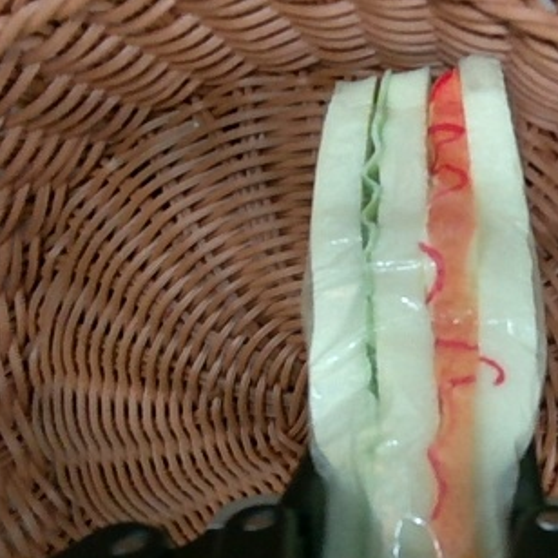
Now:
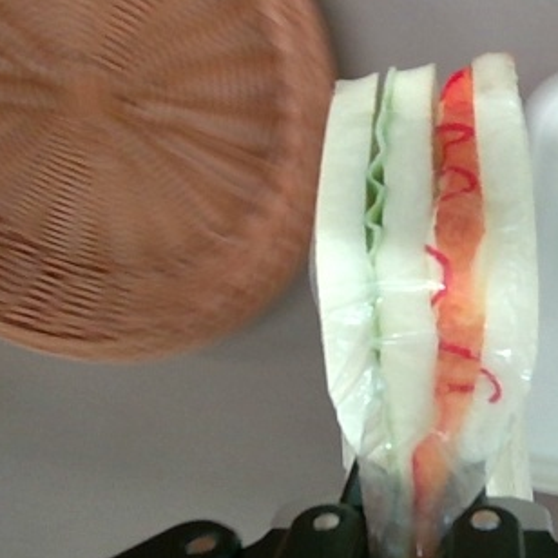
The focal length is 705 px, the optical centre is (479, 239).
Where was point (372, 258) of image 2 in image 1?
moved
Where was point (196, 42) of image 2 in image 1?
[557, 391]
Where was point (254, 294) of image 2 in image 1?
out of view
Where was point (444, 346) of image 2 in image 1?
moved
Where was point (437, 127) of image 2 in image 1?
moved
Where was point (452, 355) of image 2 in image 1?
moved
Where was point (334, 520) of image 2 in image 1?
on the gripper
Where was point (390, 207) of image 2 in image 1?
moved
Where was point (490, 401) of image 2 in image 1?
moved
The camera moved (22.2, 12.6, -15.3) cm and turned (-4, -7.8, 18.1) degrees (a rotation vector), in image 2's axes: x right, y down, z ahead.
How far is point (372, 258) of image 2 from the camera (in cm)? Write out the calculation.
In image 1: it moved, so can't triangulate
Estimated depth ≈ 13.5 cm
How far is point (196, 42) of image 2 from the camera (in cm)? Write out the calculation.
In image 1: (557, 391)
Lens distortion: small
Without the rotation = (557, 391) rotated by (4, 7.8, -18.1) degrees = (690, 297)
Shift in x = 690 − 196 = 494 px
Pixels from centre = 690 − 479 = 211 px
Depth = (focal length × move right − pixels from centre × move ahead) / shift = (705 × 22.2 − 211 × (-15.3)) / 494 = (15651 − (-3228.3)) / 494 = 18879.3 / 494 = 38.2 cm
